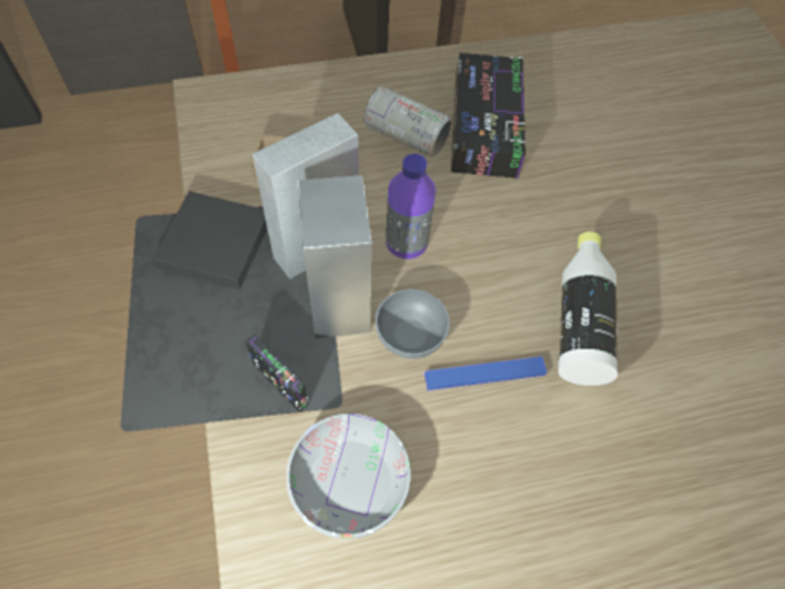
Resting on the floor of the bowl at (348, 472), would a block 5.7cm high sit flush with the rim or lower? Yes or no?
No
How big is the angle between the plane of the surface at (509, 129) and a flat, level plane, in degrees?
0 deg
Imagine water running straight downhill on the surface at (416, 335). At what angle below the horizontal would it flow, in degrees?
1 deg
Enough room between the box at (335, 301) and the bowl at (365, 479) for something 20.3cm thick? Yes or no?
No
